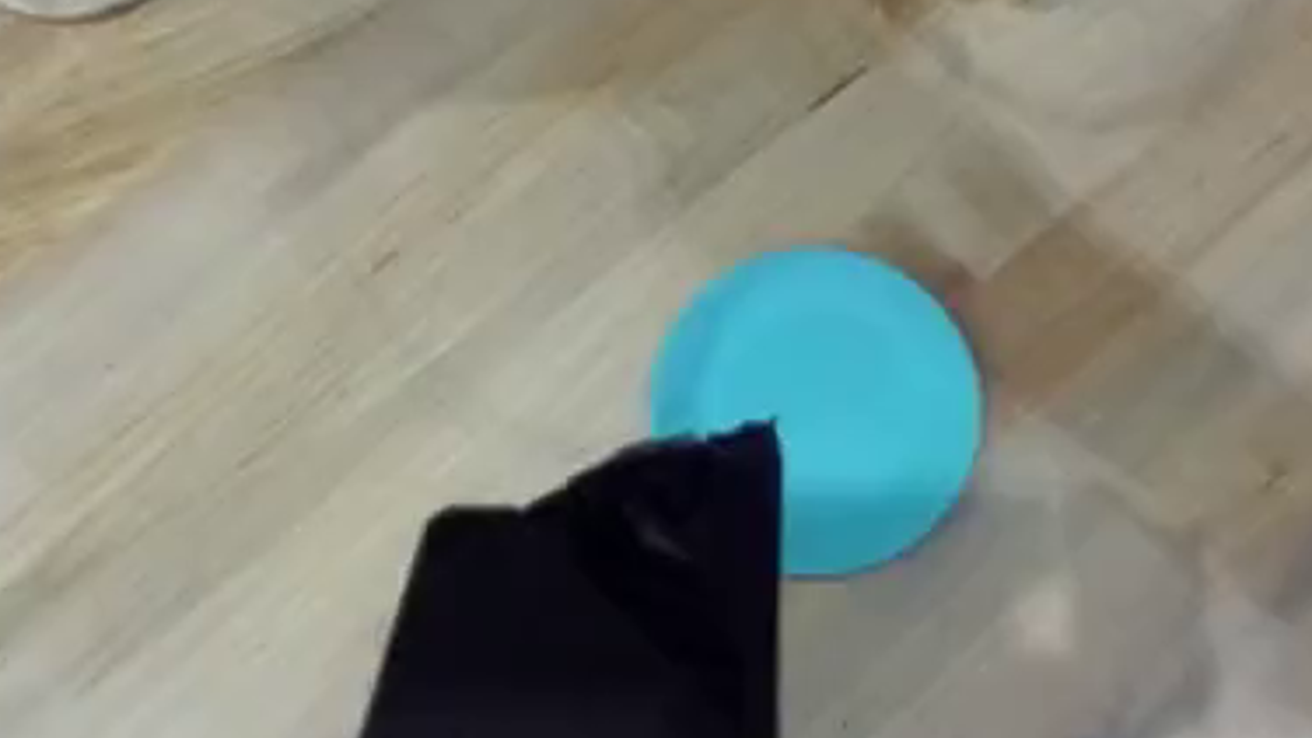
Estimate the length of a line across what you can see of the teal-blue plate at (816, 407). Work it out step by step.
True span ≈ 11.7 cm
Opposite edges: (705, 280), (943, 518)
Span in the image = √((943 - 705)² + (518 - 280)²) = 337 px
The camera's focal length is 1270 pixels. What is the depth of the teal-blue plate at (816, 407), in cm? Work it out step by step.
Depth = focal length · true span / span in the image = 1270 · 11.7 / 337 = 44.1 cm
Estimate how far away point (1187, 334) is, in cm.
45.9
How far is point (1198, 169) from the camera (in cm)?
47.2
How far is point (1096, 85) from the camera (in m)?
0.479
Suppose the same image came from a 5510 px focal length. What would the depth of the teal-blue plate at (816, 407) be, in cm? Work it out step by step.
Depth = focal length · true span / span in the image = 5510 · 11.7 / 337 = 191.3 cm
